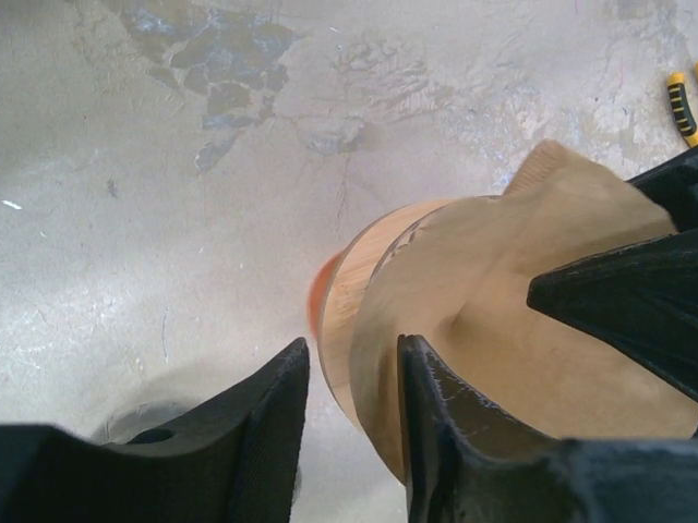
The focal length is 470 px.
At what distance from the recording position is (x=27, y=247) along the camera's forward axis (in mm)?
292

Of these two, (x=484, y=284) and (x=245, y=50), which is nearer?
(x=484, y=284)

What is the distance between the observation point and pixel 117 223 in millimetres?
305

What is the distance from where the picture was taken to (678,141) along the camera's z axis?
43.1 centimetres

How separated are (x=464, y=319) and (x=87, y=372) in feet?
0.825

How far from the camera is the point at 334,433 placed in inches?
13.53

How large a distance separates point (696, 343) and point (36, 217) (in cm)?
33.3

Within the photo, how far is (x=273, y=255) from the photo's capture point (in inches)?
13.01

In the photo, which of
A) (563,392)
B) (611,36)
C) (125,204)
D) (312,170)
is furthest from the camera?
(611,36)

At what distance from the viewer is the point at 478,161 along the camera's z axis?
0.372m

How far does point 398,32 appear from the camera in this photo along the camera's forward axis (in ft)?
1.157

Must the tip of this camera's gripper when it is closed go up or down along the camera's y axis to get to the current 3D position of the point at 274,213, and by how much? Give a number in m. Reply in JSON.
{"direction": "up", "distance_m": 0.059}

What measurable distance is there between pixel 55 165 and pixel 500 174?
0.313 metres

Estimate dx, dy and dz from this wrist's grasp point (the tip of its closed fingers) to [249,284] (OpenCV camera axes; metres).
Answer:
(-0.071, -0.010, 0.178)

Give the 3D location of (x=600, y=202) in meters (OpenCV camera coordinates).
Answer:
(0.071, -0.017, 0.127)

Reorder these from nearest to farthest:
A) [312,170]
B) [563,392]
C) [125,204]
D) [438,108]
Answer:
1. [563,392]
2. [125,204]
3. [312,170]
4. [438,108]

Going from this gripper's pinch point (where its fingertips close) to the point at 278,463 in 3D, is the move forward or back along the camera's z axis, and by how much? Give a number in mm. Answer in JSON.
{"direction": "back", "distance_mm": 45}

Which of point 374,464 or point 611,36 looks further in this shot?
point 611,36

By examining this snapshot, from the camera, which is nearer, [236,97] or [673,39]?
[236,97]

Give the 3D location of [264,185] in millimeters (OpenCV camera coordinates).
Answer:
(-57, -52, 328)

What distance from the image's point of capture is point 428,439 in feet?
0.285

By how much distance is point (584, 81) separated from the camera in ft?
1.311

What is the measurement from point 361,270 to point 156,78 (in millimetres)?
208

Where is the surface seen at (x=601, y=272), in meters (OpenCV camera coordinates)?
(0.070, 0.003, 0.123)

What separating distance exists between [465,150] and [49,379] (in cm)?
32.6

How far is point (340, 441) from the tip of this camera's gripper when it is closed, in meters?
0.225

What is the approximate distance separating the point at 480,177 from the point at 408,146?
66 millimetres
